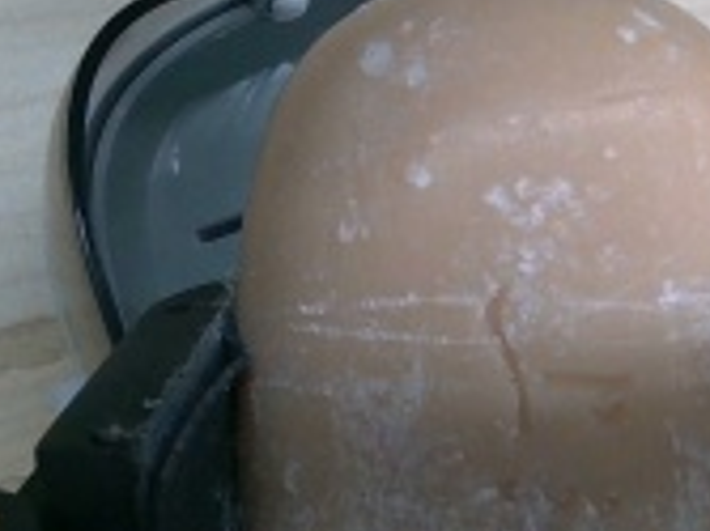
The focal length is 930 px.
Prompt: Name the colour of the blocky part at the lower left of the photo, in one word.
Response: Black

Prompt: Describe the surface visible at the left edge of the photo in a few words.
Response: Pale, wood-like surface

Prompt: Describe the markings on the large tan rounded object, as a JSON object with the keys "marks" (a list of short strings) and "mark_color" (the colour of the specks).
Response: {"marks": ["specks", "thin scratch-like lines", "a wavy crack"], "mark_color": "white"}

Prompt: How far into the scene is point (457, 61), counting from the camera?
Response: approx. 0.085 m

